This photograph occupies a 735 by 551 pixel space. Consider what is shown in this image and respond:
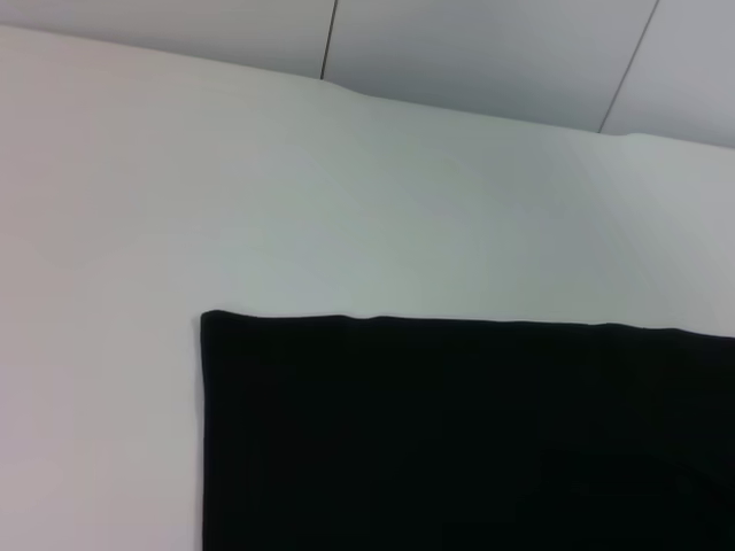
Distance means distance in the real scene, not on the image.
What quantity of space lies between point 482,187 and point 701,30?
0.370 m

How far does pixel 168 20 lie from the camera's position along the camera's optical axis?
2.417 feet

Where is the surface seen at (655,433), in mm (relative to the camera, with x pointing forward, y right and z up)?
(402, 168, -88)

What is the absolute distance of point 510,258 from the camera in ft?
1.772

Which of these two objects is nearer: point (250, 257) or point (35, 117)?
point (250, 257)

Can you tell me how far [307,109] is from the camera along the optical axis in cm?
68.9

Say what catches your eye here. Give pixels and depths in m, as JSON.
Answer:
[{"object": "pale panelled wall", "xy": [482, 51], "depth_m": 0.791}, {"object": "shirt", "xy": [459, 437], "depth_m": 0.372}]

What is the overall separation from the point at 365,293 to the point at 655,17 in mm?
541

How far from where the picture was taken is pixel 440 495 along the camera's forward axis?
33.9 cm

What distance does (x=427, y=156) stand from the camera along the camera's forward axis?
661 millimetres

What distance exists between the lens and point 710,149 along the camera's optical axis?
841 millimetres

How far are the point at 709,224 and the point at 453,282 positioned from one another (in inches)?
12.60

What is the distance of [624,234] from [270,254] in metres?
0.322

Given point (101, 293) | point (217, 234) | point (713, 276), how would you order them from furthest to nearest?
point (713, 276)
point (217, 234)
point (101, 293)

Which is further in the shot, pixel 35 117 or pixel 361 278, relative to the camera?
pixel 35 117

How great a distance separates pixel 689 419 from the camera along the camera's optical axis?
418 mm

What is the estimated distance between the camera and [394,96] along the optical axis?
815 millimetres

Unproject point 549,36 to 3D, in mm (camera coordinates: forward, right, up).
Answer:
(785, 211, 271)
